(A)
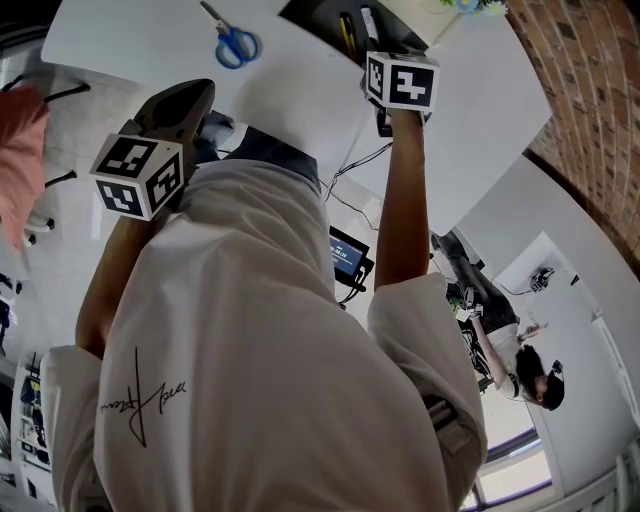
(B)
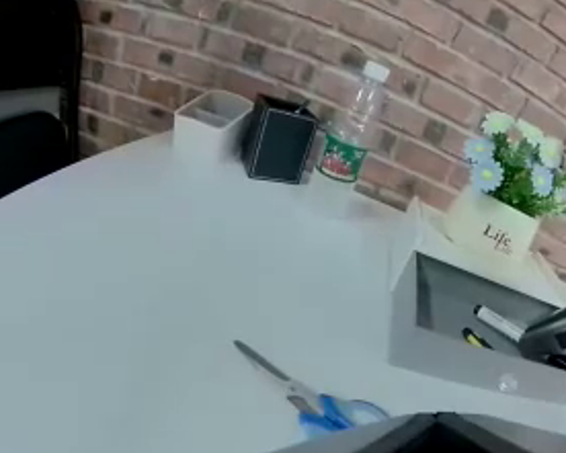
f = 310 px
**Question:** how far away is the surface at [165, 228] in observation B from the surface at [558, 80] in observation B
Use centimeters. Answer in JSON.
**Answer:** {"answer_cm": 66.9}

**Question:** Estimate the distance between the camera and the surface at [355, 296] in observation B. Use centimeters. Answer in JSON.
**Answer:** {"answer_cm": 33.8}

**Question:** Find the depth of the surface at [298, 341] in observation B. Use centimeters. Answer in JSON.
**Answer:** {"answer_cm": 27.1}

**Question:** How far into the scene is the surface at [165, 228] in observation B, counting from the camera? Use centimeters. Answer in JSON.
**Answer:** {"answer_cm": 37.1}

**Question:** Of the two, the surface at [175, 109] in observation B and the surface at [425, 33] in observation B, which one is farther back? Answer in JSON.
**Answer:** {"answer": "surface at [175, 109] in observation B"}

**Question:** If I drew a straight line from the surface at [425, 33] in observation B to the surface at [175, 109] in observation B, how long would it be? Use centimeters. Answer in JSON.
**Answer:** {"answer_cm": 50.3}

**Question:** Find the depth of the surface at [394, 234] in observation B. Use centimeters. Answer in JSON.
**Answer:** {"answer_cm": 49.3}

